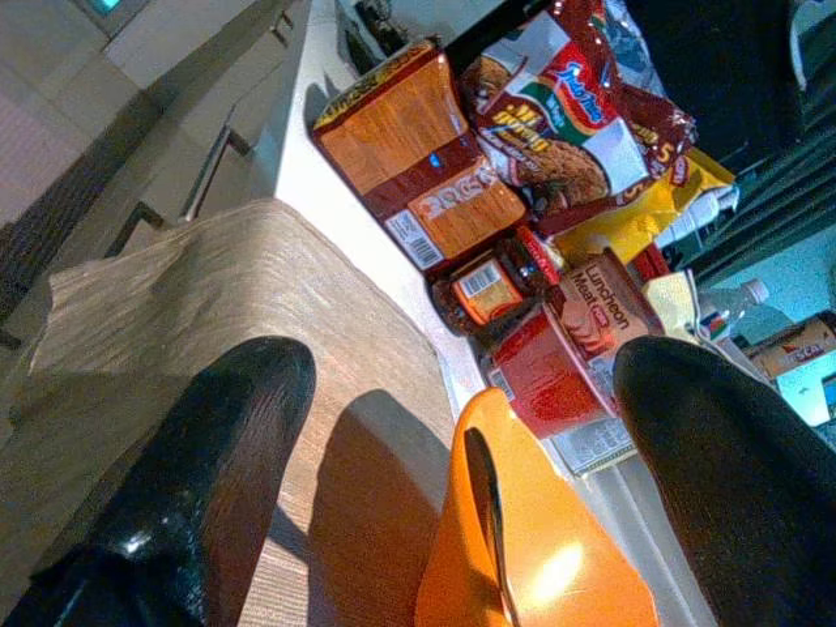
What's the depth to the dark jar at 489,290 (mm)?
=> 468 millimeters or so.
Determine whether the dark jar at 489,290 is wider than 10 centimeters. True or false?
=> False.
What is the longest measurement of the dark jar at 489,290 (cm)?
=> Probably 11.0 centimeters.
